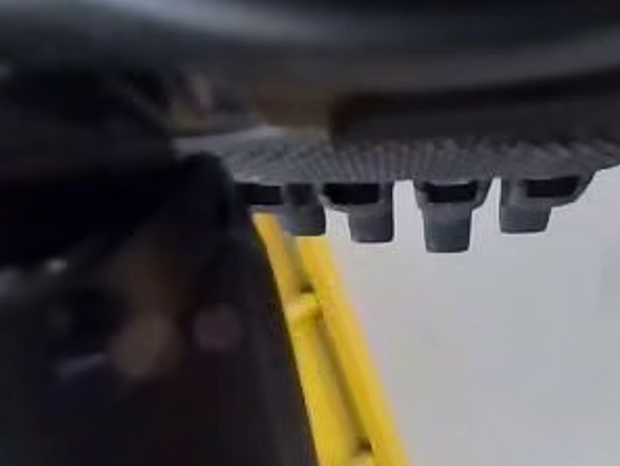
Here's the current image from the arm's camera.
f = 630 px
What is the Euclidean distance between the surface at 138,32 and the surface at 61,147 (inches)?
0.4 inches
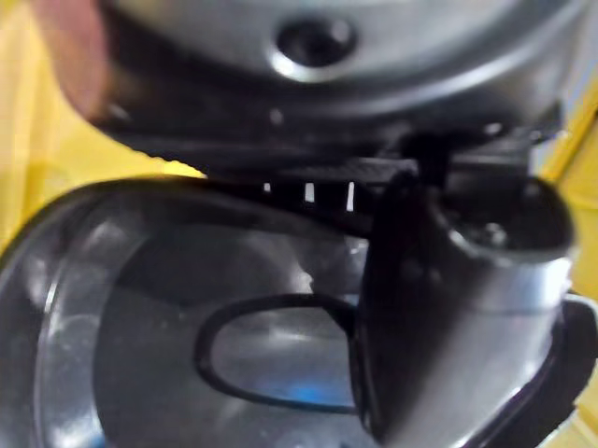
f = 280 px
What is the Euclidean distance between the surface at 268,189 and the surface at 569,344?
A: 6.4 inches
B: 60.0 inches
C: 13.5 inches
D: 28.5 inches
A
